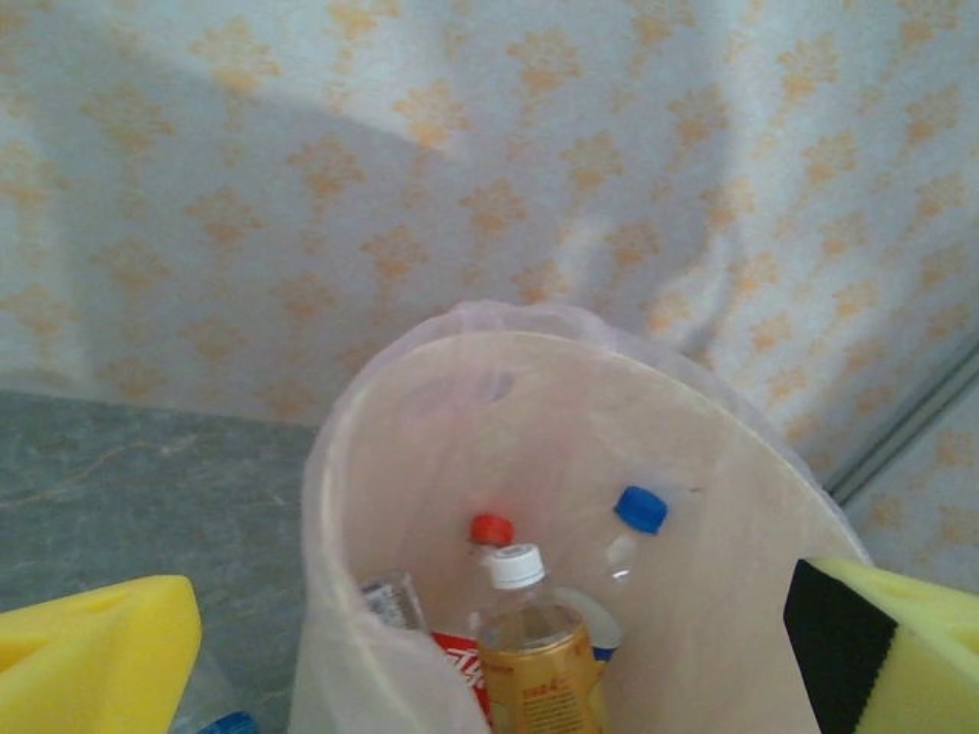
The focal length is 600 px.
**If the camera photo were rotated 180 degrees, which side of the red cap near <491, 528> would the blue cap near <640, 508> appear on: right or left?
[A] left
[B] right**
[A]

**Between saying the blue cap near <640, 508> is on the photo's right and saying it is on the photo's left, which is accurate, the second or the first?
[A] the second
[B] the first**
[B]

